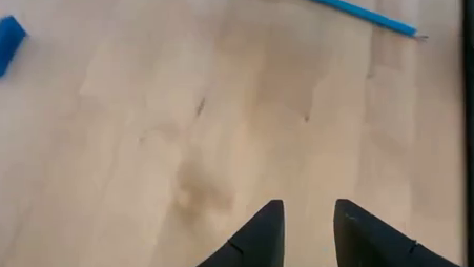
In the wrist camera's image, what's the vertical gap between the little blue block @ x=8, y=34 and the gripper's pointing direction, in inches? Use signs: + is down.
-2.4
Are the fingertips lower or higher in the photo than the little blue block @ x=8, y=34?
lower
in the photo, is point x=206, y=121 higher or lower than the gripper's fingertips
higher
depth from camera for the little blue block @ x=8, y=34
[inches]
10.4
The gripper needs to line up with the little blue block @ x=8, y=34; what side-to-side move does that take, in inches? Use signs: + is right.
-8.6
